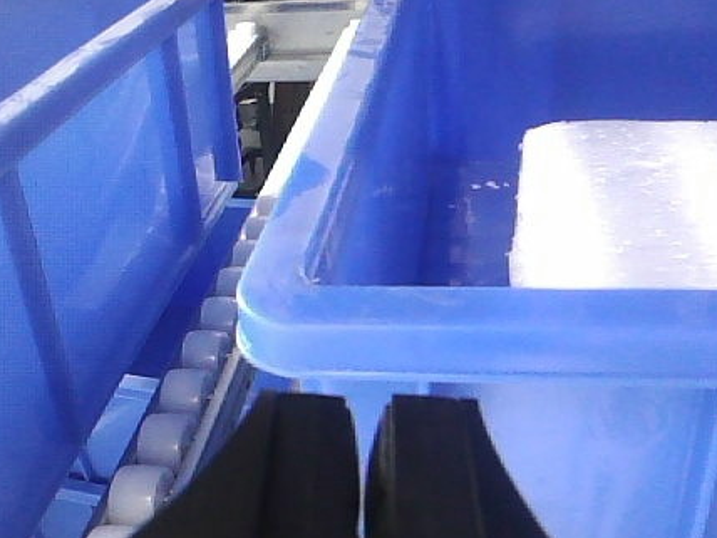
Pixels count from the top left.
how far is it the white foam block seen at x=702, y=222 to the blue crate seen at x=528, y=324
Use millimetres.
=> Looks like 256 mm.
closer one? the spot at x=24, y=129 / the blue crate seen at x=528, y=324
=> The nearer one is the blue crate seen at x=528, y=324.
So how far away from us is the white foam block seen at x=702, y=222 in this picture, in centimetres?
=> Estimated at 39.7 cm.
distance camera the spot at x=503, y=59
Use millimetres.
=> Around 597 mm.
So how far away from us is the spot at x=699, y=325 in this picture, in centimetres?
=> Close to 17.5 cm.
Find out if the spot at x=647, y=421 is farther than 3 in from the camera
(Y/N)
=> Y
